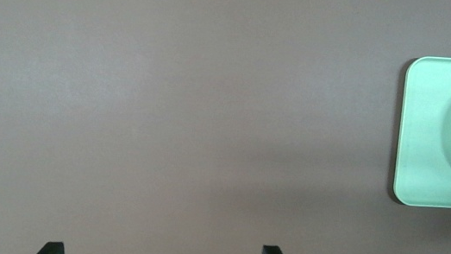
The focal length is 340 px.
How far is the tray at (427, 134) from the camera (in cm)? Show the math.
Real span ~ 26.8 cm
Edge pixels: (425, 57), (425, 206)
Span in the image = 206 - 57 = 149 px
Depth = focal length * real span / span in the image = 340 * 26.8 / 149 = 61.2 cm
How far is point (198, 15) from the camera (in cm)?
57.9
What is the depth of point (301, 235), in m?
0.611
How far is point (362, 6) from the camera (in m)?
0.581
